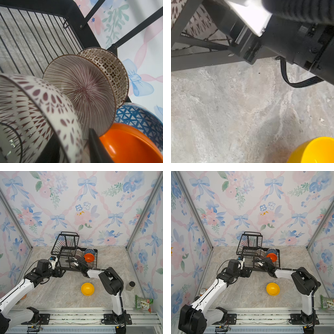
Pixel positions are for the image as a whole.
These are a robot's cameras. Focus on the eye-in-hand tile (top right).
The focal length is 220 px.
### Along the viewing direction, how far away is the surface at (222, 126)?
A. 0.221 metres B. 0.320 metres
B

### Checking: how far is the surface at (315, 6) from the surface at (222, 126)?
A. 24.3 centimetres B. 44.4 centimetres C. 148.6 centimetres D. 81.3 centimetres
A

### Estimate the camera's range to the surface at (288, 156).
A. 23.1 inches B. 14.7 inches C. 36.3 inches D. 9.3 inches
B

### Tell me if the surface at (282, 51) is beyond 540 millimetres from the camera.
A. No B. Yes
A

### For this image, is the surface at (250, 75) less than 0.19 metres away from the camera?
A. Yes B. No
B

